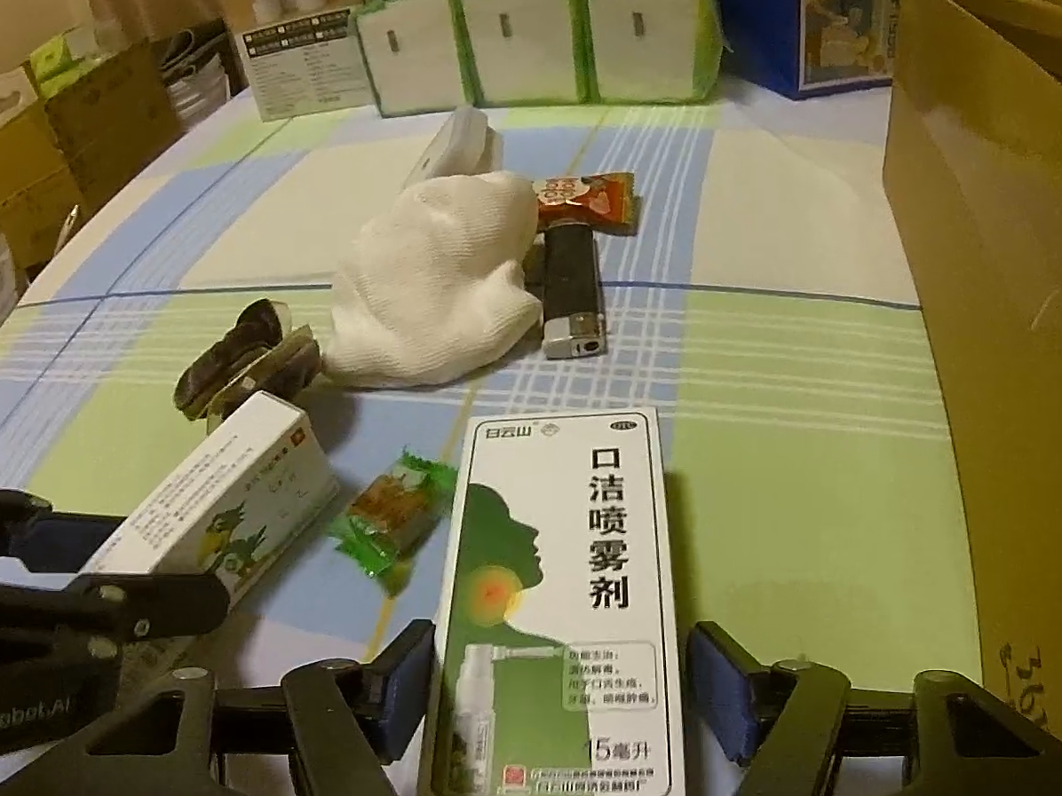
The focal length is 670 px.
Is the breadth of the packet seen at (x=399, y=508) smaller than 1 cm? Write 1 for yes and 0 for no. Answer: 0
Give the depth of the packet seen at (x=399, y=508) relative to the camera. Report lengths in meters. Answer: 0.200 m.
